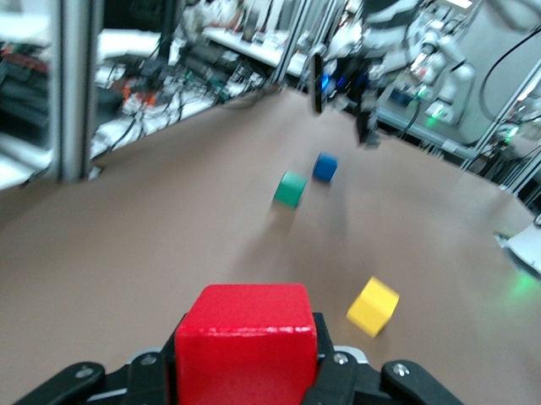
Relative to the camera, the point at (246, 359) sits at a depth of 11cm.
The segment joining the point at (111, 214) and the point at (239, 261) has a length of 20cm.
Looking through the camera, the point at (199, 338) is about 11cm away.
